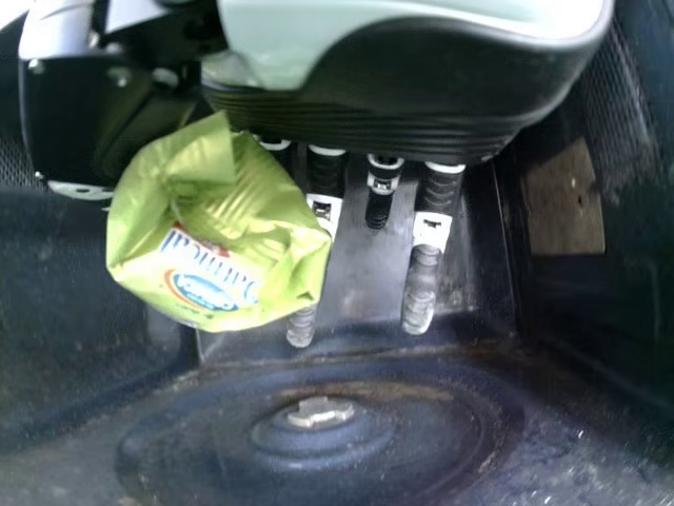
[request] If I drew a straight line from pixel 409,420 to the small central hub at 320,411, how long would it be, in cm? Tell me briefly.
[reply] About 5.2 centimeters.
[request] How far is pixel 222,444 located from pixel 87,292, in cm? Tell me briefly.
[reply] I get 14.7 centimeters.
[request] Tell me the depth offset from pixel 588,155 to pixel 409,420. (Unit: cm) Tell me briefly.
[reply] 4.9 centimeters, approximately.
[request] what depth is pixel 87,292 at
(Unit: cm) Tell me briefly.
[reply] Maybe 23.1 centimeters.
